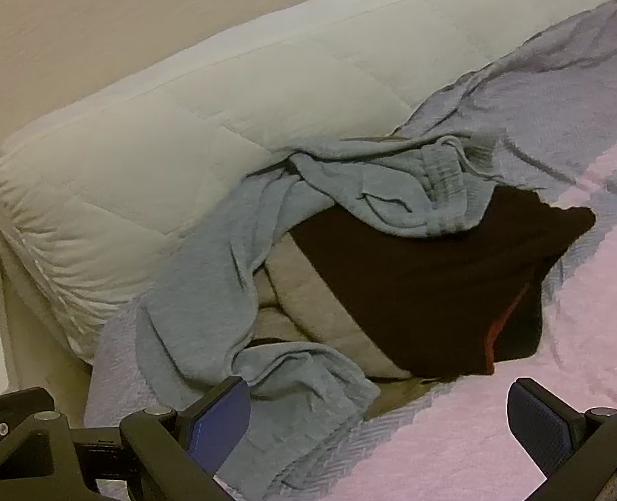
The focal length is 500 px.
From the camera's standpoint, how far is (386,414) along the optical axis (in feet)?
1.578

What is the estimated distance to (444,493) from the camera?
41.2 centimetres

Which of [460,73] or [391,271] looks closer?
[391,271]

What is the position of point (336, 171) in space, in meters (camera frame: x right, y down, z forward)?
(0.038, -0.107, 0.668)

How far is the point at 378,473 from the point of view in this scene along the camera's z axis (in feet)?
1.445

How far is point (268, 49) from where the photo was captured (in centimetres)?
64.3

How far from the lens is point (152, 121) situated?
597 millimetres

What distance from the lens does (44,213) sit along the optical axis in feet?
1.863

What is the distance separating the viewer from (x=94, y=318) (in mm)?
638

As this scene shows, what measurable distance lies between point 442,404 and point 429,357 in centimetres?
5.1

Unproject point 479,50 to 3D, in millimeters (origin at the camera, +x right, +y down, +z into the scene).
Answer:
(297, -361, 797)

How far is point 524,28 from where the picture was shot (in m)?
0.832

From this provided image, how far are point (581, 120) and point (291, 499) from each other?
72.0 cm

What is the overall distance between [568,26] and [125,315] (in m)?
0.975

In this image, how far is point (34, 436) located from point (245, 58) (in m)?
0.629

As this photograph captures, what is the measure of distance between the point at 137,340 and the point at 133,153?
232 mm

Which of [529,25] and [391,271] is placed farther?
[529,25]

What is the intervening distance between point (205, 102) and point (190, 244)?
18.6cm

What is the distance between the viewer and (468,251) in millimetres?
566

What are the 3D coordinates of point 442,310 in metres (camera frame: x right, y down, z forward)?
(0.145, 0.066, 0.523)
